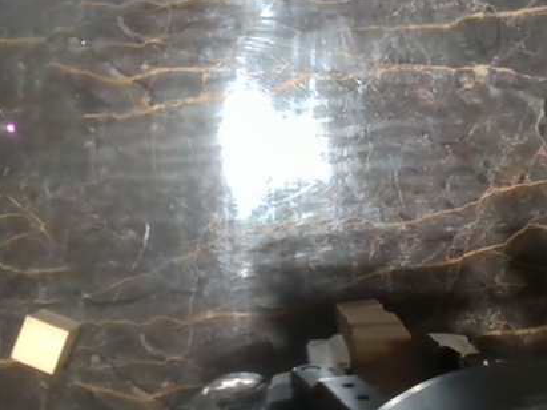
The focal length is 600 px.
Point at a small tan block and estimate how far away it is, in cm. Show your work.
Pixel: (43, 346)
Edge pixels: (20, 330), (70, 351)
Size in the image = sqrt((70 - 20)^2 + (351 - 330)^2) = 54 px
Real size: about 2.3 cm
Depth = focal length * real size / size in the image = 600 * 2.3 / 54 = 25.6 cm
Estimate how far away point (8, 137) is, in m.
0.28
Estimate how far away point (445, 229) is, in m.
0.28
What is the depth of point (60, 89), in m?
0.28
